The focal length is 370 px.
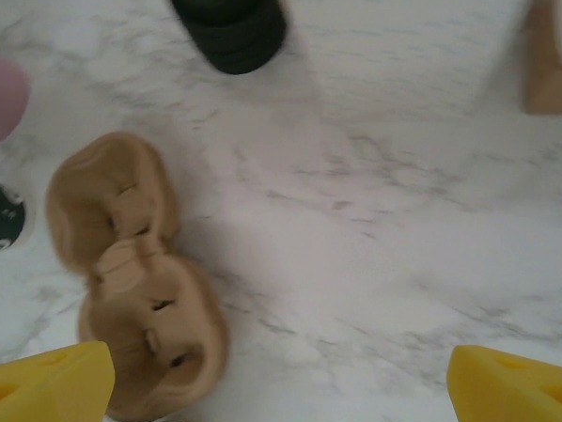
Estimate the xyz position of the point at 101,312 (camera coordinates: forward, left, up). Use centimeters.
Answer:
(27.5, 13.5, -7.7)

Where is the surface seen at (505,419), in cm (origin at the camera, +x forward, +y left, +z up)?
(7.1, -4.3, -4.0)

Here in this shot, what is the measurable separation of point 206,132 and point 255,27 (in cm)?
9.9

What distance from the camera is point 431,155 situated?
284mm

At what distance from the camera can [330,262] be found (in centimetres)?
28.7

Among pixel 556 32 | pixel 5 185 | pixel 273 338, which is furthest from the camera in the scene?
pixel 5 185

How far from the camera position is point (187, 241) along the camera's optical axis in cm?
32.3

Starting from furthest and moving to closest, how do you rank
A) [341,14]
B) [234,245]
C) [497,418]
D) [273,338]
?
[234,245]
[273,338]
[341,14]
[497,418]

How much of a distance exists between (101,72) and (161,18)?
86 millimetres

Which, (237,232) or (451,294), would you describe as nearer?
(451,294)

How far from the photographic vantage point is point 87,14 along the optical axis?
0.42m

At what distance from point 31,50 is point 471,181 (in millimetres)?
489

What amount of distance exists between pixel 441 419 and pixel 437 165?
0.18 m

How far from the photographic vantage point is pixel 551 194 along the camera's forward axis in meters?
0.26

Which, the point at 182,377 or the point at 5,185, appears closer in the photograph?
the point at 182,377

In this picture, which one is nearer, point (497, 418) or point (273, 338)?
point (497, 418)

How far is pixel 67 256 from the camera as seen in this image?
0.28 m

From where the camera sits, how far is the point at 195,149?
0.34m

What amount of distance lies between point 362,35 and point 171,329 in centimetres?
24.6

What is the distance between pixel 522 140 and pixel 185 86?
11.47 inches

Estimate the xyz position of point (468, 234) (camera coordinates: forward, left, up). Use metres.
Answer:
(0.265, -0.135, -0.017)

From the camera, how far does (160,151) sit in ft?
1.15

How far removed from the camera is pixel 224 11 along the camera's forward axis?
287 millimetres
